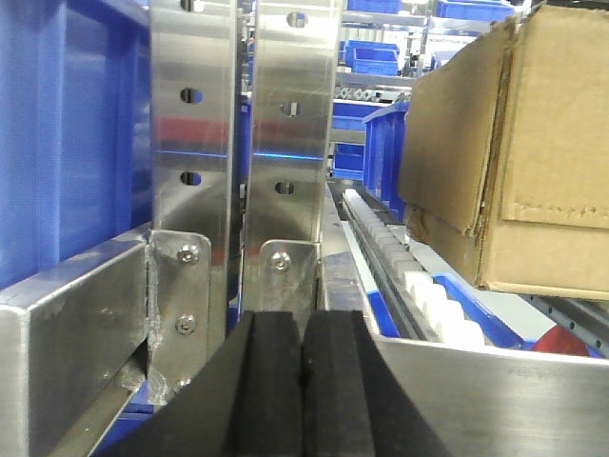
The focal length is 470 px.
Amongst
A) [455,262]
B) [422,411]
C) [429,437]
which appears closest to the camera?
[429,437]

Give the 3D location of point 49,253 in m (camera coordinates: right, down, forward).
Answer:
(-0.128, 0.024, 0.248)

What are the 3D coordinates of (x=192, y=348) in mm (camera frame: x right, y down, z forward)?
(-66, 92, 307)

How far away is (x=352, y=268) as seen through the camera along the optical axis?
282 mm

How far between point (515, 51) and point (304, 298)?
0.693 feet

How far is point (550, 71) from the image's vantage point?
30.4 cm

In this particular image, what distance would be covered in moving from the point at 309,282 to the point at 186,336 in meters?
0.086

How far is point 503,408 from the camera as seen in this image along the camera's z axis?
0.194 m

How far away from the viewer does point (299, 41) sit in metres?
0.263

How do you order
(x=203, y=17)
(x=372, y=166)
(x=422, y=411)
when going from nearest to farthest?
(x=422, y=411), (x=203, y=17), (x=372, y=166)

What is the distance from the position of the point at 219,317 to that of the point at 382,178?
0.557 metres

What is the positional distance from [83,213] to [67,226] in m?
0.020

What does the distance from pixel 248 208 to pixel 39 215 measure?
0.113 meters

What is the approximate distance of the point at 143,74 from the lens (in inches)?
12.58

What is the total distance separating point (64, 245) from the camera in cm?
25.6

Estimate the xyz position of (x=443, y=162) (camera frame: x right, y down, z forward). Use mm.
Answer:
(136, -41, 432)

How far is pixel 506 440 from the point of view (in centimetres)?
19.9

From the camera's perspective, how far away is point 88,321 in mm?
230

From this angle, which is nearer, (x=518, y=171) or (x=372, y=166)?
(x=518, y=171)

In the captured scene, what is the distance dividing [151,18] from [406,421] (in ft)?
0.802

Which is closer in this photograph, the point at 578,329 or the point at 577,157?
the point at 577,157

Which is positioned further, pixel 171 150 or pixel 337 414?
pixel 171 150

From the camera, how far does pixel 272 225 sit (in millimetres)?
295
